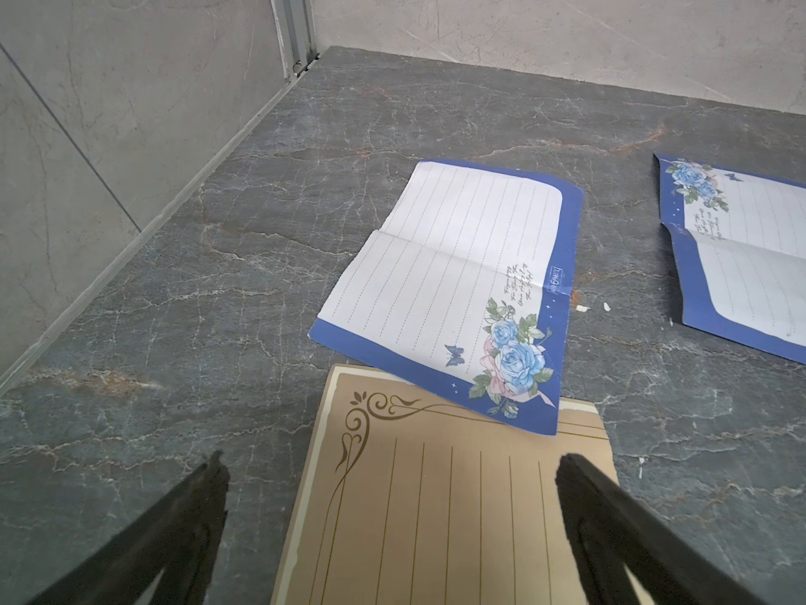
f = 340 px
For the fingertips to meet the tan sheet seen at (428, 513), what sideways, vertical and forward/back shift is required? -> 0.6 inches right / 1.7 inches down / 0.7 inches forward
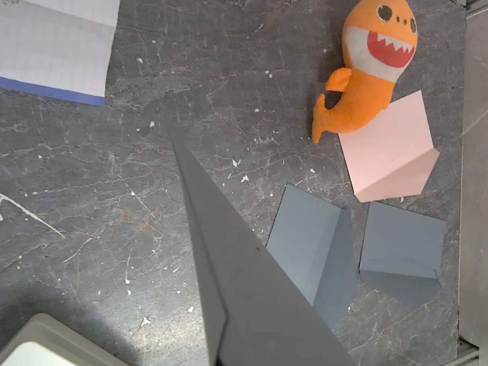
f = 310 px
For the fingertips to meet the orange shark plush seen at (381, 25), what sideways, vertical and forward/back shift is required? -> 5.5 inches right / 2.4 inches up / 15.8 inches forward
